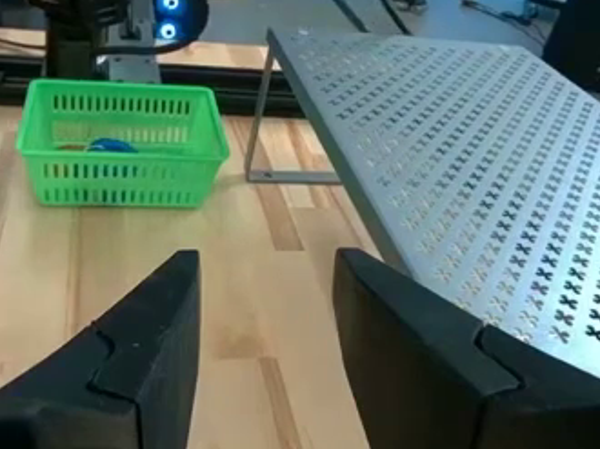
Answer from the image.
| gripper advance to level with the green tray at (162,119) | 41.3 cm |
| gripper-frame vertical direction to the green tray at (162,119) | down |
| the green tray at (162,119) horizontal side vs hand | left |
